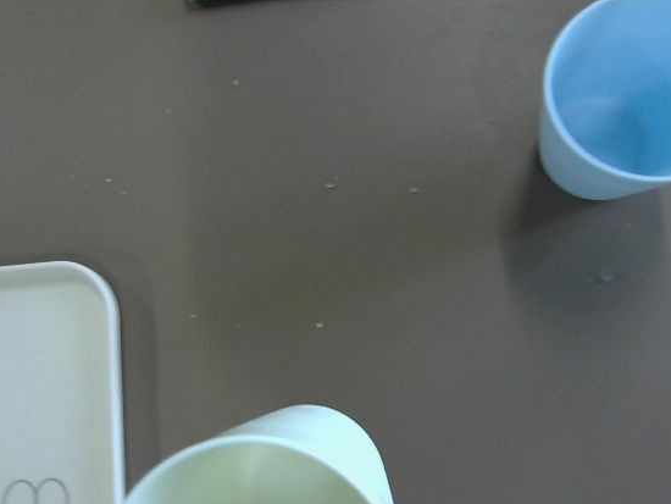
Query: How much distance separates the camera from the spot at column 260, row 126?
a: 8.3 centimetres b: 32.5 centimetres c: 64.3 centimetres d: 16.4 centimetres
Result: b
Query: Please verify whether the lens is less than 40 centimetres from the spot at column 281, row 294.
a: Yes b: No
Result: a
Query: what depth is the spot at column 521, row 253 at
a: 28.8 centimetres b: 60.1 centimetres c: 125.5 centimetres d: 262.0 centimetres
Result: a
Query: Distance of the spot at column 195, row 197 from the lens?
a: 32.7 centimetres b: 215.9 centimetres c: 115.1 centimetres d: 61.4 centimetres
Result: a
Query: Can you tell how far the spot at column 105, row 394 is from the camera?
a: 69.6 centimetres b: 32.2 centimetres c: 47.4 centimetres d: 102.2 centimetres
Result: b
Query: Is the spot at column 215, row 327 nearer to the point the photo was taken from than the spot at column 600, row 446?
a: Yes b: No
Result: b
